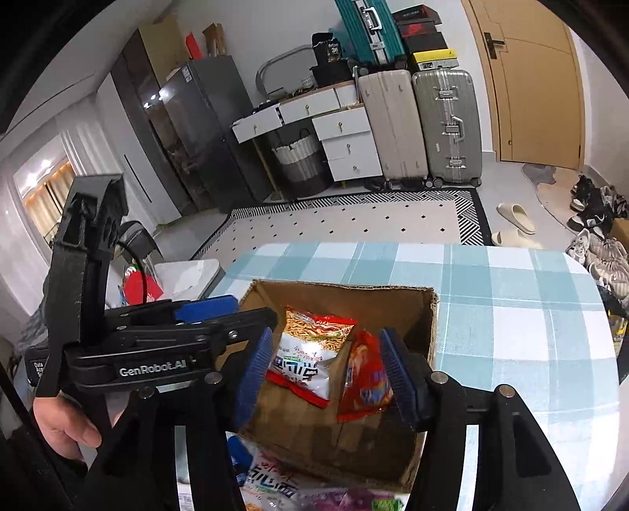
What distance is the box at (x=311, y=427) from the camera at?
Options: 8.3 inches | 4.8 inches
8.3 inches
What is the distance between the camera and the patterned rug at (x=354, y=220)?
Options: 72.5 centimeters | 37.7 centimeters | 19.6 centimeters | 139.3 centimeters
139.3 centimeters
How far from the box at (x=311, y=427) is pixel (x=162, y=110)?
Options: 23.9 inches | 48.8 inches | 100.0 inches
100.0 inches
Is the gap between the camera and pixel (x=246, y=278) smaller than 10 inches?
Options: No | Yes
No
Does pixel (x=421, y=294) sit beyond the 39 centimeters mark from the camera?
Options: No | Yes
No
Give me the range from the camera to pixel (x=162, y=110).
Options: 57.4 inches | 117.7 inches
57.4 inches
